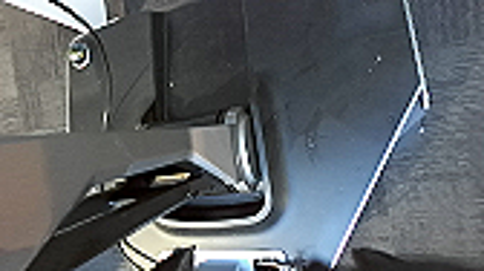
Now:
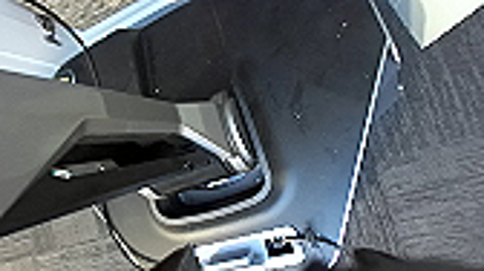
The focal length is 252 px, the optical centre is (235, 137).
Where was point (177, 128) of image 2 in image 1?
[186, 154]
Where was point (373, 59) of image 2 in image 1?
[401, 102]
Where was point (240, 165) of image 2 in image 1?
[243, 188]
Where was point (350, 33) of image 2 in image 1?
[382, 69]
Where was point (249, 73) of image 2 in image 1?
[269, 89]
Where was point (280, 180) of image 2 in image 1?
[281, 205]
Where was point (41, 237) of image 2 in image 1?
hidden
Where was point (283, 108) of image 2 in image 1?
[297, 133]
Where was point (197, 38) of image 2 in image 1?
[221, 37]
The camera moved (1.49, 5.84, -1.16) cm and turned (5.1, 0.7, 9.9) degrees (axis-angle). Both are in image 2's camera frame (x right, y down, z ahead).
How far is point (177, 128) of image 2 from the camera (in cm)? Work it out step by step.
Same point in image 1: (186, 154)
Lens distortion: small
With the camera's turn undone = (186, 154) rotated by (-5.1, -0.7, -9.9) degrees = (188, 185)
Parallax in y = 185 - 128 = 57 px
Pixels from centre = 185 - 137 = 48 px
Depth = (focal length * move down - pixels from centre * move ahead) / parallax = (252 * 5.84 - 48 * (-1.16)) / 57 = (1471.68 - (-55.68)) / 57 = 1527.36 / 57 = 26.8 cm
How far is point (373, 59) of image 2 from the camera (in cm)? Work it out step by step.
Same point in image 1: (401, 102)
Lens distortion: small
With the camera's turn undone = (401, 102) rotated by (-5.1, -0.7, -9.9) degrees = (388, 98)
Parallax in y = 98 - 59 = 39 px
Pixels from centre = 98 - 137 = -39 px
Depth = (focal length * move down - pixels from centre * move ahead) / parallax = (252 * 5.84 - (-39) * (-1.16)) / 39 = (1471.68 - 45.24) / 39 = 1426.44 / 39 = 36.6 cm
